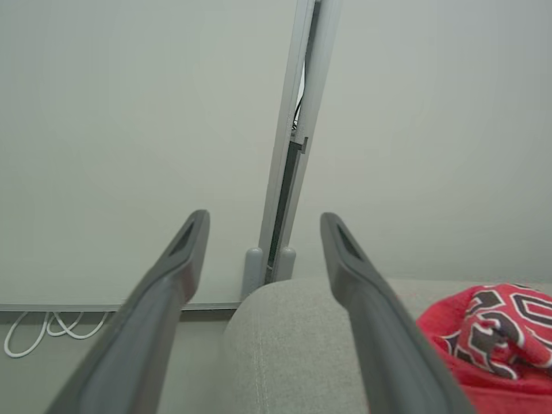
- more remote of the surface at 508,199 and the surface at 284,42: the surface at 508,199
- more remote of the surface at 307,301 and the surface at 173,379: the surface at 173,379
- more remote of the surface at 396,323 and the surface at 481,234: the surface at 481,234
- the surface at 395,125 z-depth: 59.2 cm
